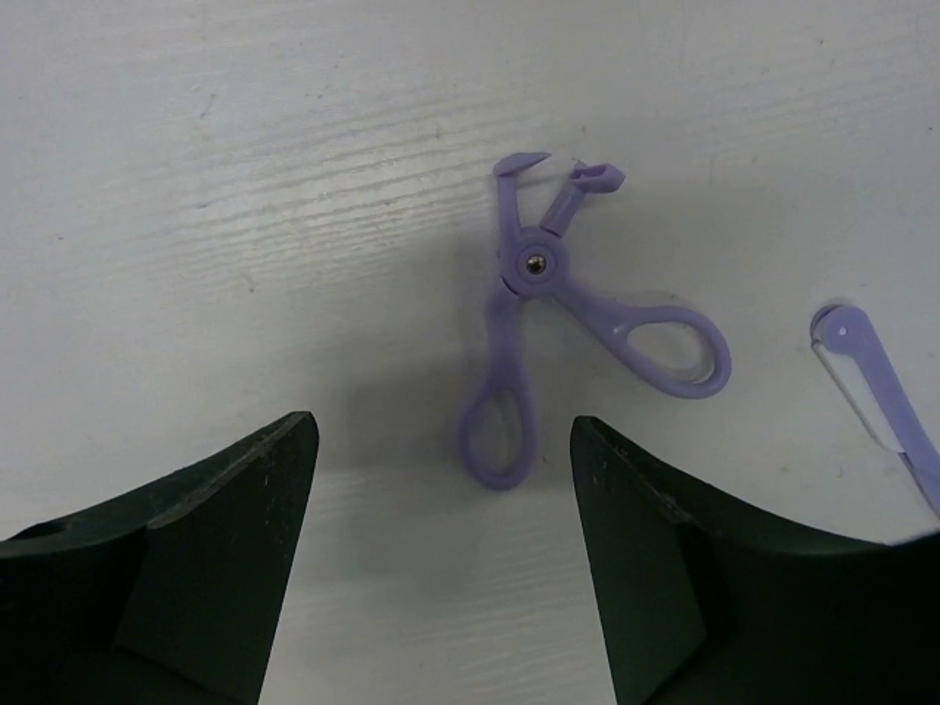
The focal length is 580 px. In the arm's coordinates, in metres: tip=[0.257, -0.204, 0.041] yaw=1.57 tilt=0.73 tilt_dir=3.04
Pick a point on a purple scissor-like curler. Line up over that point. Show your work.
Purple scissor-like curler: at (538, 282)
Where the gripper would land: (438, 404)
Offset right in the image ~ 0.027 m
Offset up in the image ~ 0.037 m
Image right, in the arm's axes = (cos(yaw), sin(yaw)) = (cos(1.57), sin(1.57)) = (0.001, 1.000)
Image up, in the arm's axes = (-sin(yaw), cos(yaw)) = (-1.000, 0.001)
Move = offset right * image right + offset up * image up = 0.027 * (0.001, 1.000) + 0.037 * (-1.000, 0.001) = (-0.037, 0.027) m
Target = tip + move = (0.257, -0.204) + (-0.037, 0.027) = (0.220, -0.177) m
Length of the move = sqrt((-0.037)**2 + 0.027**2) = 0.046 m
Lined up already (within 0.02 m)? 0.046 >= 0.02, so no
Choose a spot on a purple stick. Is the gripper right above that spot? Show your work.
Purple stick: at (881, 398)
Where the gripper would land: (438, 404)
Offset right in the image ~ 0.142 m
Offset up in the image ~ 0.000 m
Image right, in the arm's axes = (cos(yaw), sin(yaw)) = (cos(1.57), sin(1.57)) = (0.001, 1.000)
Image up, in the arm's axes = (-sin(yaw), cos(yaw)) = (-1.000, 0.001)
Move = offset right * image right + offset up * image up = 0.142 * (0.001, 1.000) + 0.000 * (-1.000, 0.001) = (0.000, 0.142) m
Target = tip + move = (0.257, -0.204) + (0.000, 0.142) = (0.257, -0.062) m
Length of the move = sqrt(0.000**2 + 0.142**2) = 0.142 m
Lined up (within 0.02 m)? 0.142 >= 0.02, so no
